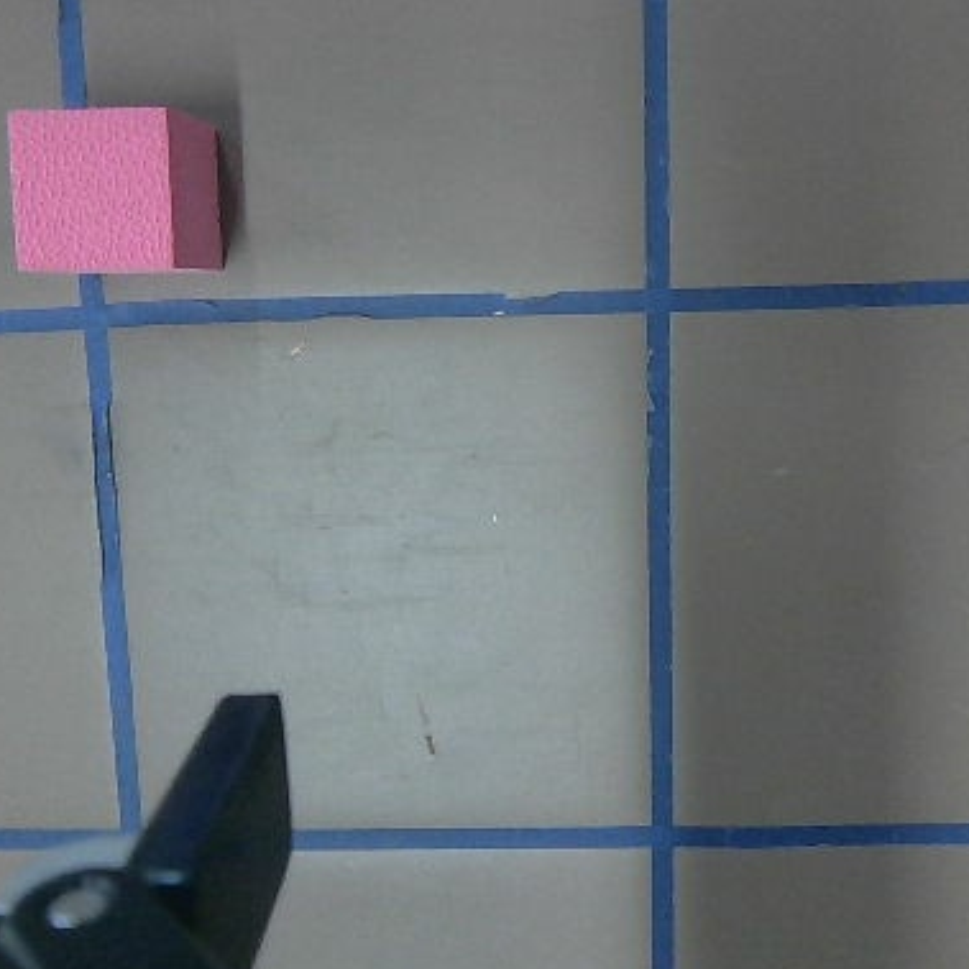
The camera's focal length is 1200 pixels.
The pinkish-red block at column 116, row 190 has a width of 81 mm.
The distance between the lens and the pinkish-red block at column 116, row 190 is 442 mm.
